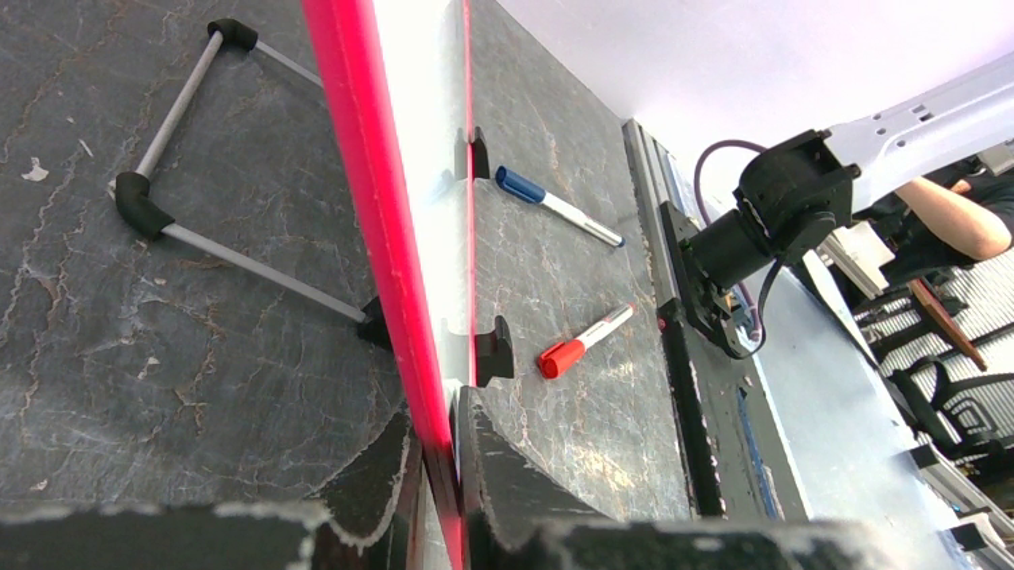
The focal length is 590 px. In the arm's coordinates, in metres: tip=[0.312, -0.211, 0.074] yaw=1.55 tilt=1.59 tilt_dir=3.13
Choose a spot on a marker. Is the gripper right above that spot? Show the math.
Marker: pixel (515, 185)
Spot straight below the gripper: (321, 498)
Gap right in the image ~ 0.110 m
Gap up in the image ~ 0.260 m
Image right, in the arm's axes = (cos(yaw), sin(yaw)) = (cos(1.55), sin(1.55)) = (0.021, 1.000)
Image up, in the arm's axes = (-sin(yaw), cos(yaw)) = (-1.000, 0.021)
Move = gap right * image right + gap up * image up = 0.110 * (0.021, 1.000) + 0.260 * (-1.000, 0.021) = (-0.258, 0.115) m
Goal = tip + move = (0.312, -0.211) + (-0.258, 0.115) = (0.054, -0.096) m
Length of the move = sqrt((-0.258)**2 + 0.115**2) = 0.282 m
Lined up (within 0.02 m)? 0.282 >= 0.02, so no
